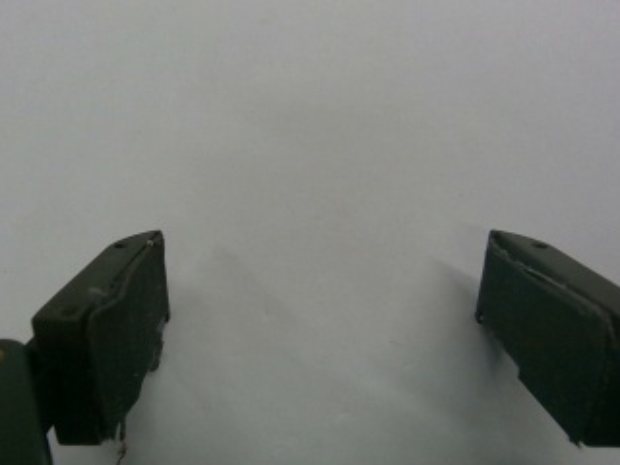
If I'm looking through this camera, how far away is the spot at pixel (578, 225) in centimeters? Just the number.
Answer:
13.6
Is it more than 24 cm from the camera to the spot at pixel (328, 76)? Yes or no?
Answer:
No
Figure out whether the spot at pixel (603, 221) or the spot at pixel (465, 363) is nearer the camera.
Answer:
spot at pixel (465, 363)
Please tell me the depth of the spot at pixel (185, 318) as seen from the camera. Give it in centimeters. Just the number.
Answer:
9.9
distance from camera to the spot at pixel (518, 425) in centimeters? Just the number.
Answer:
10.1
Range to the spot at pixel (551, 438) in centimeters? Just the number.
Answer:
9.3
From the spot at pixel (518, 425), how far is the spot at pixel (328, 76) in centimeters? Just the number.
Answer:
12.4
